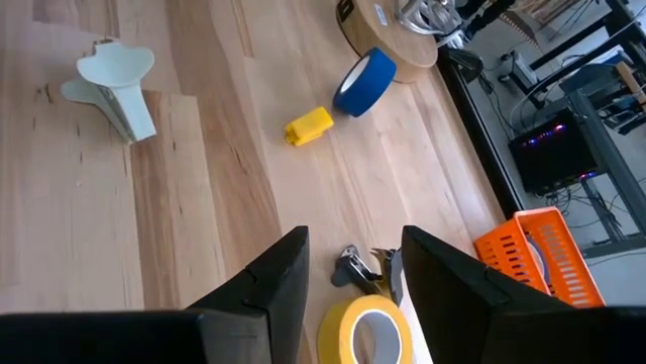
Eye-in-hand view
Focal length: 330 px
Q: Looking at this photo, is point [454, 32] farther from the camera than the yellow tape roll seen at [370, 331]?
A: yes
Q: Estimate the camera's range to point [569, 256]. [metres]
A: Estimated at 0.365 metres.
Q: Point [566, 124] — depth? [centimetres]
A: It's about 239.4 centimetres away.
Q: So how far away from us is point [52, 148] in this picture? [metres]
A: 0.173 metres.
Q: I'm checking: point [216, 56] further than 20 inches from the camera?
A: no
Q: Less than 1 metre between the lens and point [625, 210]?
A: no
